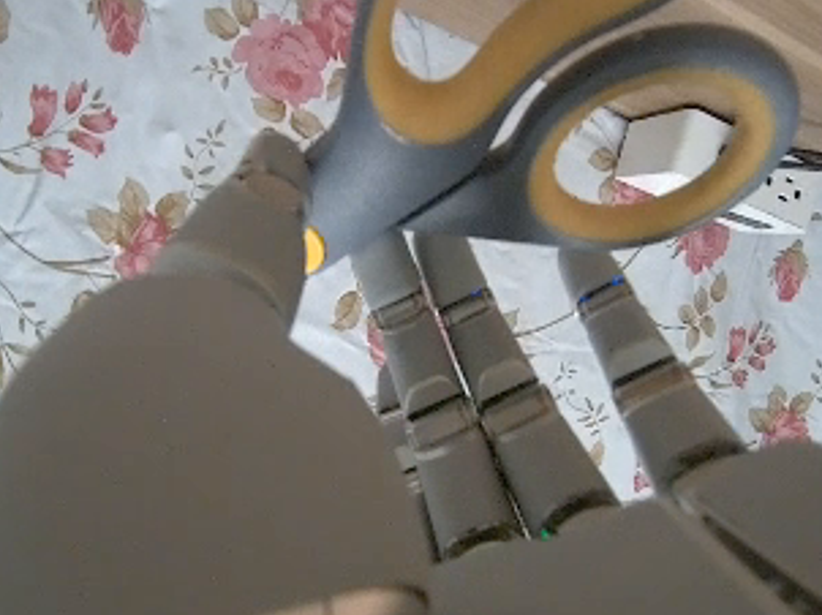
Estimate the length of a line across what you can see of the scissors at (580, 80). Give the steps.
Real size ≈ 8.2 cm
Opposite edges: (349, 80), (793, 80)
Size in the image = 793 - 349 = 444 px
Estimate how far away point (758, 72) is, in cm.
10.8
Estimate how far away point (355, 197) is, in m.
0.14
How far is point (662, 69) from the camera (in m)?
0.11
